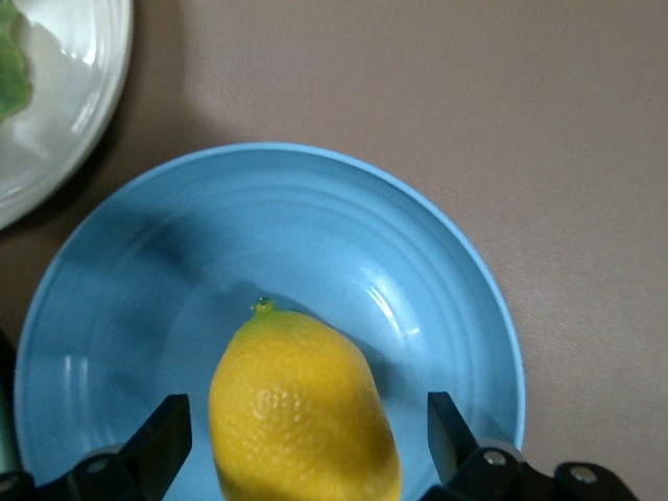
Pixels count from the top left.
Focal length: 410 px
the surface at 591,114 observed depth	170mm
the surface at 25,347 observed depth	152mm
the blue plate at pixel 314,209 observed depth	160mm
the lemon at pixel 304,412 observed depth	115mm
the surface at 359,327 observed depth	168mm
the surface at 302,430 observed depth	113mm
